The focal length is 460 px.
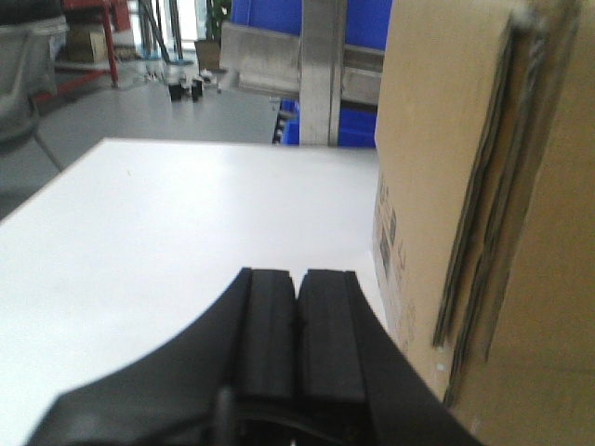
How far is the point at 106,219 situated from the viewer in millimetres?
523

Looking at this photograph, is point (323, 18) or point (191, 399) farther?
point (323, 18)

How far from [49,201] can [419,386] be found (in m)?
0.58

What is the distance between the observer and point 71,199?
1.848 ft

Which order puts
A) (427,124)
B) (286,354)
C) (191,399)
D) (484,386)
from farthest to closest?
1. (427,124)
2. (484,386)
3. (286,354)
4. (191,399)

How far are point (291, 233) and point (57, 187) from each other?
1.052 feet

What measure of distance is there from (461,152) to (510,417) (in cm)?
12.2

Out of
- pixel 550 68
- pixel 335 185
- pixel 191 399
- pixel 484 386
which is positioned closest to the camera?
pixel 191 399

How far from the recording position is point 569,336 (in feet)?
0.58

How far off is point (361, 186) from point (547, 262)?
456mm

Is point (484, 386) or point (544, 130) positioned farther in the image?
point (484, 386)

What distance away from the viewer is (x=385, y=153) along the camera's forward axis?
0.37 m

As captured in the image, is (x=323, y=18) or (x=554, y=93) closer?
(x=554, y=93)

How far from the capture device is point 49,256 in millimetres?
454

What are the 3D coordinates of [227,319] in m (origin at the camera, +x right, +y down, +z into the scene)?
(-0.012, 0.022, 0.088)

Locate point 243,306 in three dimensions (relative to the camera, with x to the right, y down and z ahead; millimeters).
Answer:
(-9, 21, 94)

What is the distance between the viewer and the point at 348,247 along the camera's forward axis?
477 mm

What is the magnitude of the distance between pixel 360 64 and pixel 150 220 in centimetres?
40.7

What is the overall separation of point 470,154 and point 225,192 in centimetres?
45.3

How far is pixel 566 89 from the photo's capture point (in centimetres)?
13.3

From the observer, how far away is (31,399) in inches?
12.07

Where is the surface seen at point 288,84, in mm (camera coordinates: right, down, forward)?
(2, -193, 745)

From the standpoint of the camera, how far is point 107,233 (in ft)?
1.63
